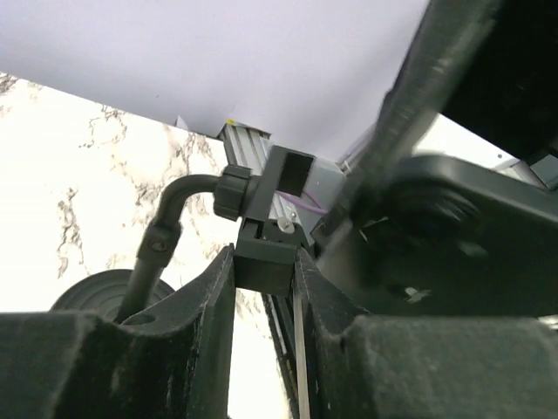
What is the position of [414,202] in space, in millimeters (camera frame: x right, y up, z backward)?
(32, 3, -83)

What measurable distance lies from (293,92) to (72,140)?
34.6cm

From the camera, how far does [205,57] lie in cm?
48.5

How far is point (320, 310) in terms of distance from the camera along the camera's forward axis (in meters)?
0.08

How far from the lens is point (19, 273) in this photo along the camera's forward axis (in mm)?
271

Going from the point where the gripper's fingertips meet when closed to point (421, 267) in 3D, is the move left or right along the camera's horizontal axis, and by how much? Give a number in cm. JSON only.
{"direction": "right", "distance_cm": 4.7}

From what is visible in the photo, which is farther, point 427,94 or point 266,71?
point 266,71

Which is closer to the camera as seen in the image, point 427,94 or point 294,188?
point 427,94

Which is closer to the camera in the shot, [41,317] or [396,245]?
[41,317]

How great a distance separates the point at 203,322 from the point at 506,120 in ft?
0.42

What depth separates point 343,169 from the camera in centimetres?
74.9

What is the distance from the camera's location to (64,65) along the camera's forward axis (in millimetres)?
428

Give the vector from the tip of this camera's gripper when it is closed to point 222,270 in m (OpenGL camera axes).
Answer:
(-0.013, 0.000, 0.035)

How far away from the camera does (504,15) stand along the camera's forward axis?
0.353ft

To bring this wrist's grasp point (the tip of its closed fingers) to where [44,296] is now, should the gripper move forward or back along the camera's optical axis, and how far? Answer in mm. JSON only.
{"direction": "forward", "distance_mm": 123}

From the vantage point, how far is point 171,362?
5.5 centimetres

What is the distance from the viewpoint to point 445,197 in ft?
0.25

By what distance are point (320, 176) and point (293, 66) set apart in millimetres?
220

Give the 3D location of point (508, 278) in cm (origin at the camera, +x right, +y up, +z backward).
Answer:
(5.9, -1.7, -8.8)

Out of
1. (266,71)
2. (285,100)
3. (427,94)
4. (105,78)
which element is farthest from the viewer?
(285,100)

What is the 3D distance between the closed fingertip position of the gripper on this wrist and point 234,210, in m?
0.03

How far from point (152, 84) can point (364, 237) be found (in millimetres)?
482

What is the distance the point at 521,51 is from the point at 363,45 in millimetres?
481

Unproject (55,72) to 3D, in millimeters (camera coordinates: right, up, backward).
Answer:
(-288, 180, -430)

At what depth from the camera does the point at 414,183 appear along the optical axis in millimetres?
79

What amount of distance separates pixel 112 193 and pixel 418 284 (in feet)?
1.15

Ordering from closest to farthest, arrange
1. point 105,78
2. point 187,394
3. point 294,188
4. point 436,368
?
1. point 436,368
2. point 187,394
3. point 294,188
4. point 105,78
